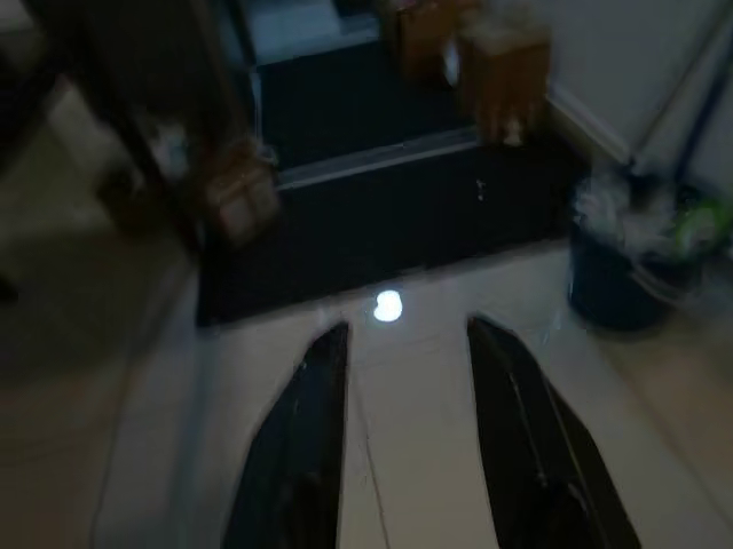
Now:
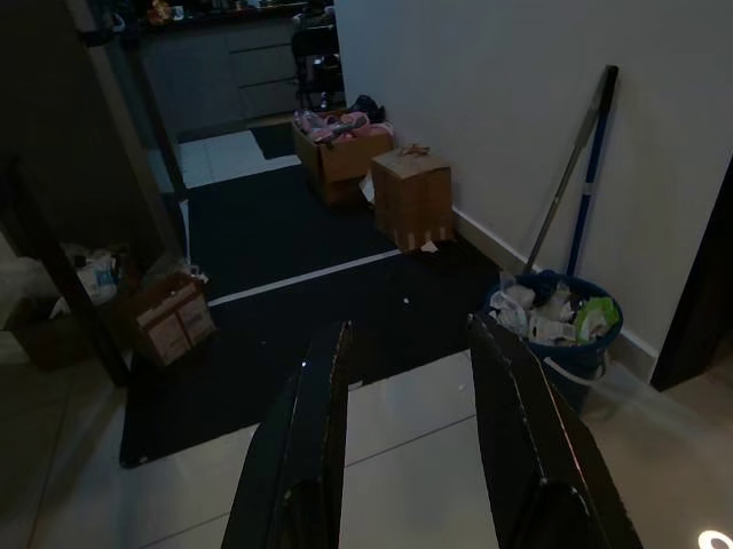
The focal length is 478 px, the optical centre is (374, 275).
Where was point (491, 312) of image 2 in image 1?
[576, 218]
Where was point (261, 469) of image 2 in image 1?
on the gripper
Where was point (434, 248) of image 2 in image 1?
[519, 142]
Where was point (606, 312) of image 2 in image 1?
[715, 226]
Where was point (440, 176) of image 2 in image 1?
[535, 56]
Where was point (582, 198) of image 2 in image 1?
[713, 85]
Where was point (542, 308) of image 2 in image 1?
[636, 217]
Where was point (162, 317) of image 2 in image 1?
[232, 198]
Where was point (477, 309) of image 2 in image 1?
[558, 211]
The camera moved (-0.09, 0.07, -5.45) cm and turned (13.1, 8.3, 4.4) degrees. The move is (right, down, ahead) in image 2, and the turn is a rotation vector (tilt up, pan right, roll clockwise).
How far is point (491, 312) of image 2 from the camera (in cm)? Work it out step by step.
Same point in image 1: (576, 218)
Lens distortion: small
Without the rotation = (576, 218) rotated by (-13.1, -8.3, -4.4) degrees = (497, 316)
Disparity in x = 497 − 491 = 6 px, too small to triangulate
Estimated depth ≈ 105.3 cm
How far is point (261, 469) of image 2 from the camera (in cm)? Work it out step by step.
Same point in image 1: it moves with the camera, so can't triangulate
Estimated depth ≈ 6.7 cm
